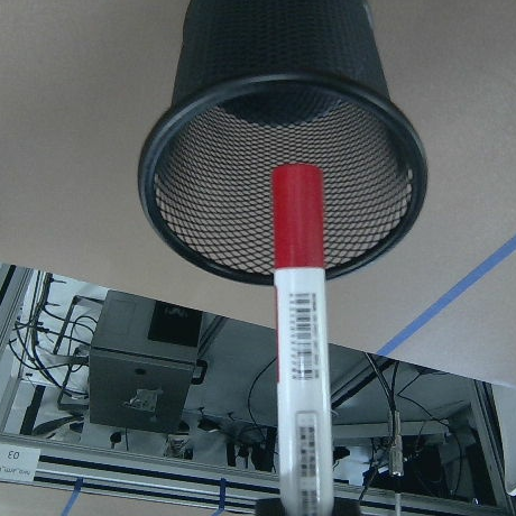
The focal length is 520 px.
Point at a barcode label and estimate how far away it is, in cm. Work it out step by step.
Position in the image: (303, 303)
Edges: (302, 293), (304, 379)
Apparent size = sqrt((304 - 302)^2 + (379 - 293)^2) = 86 px
Physical size: about 2.3 cm
Distance = focal length * physical size / apparent size = 520 * 2.3 / 86 = 13.9 cm
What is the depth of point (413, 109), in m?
0.263
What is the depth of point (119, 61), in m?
0.244
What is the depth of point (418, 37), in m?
0.234
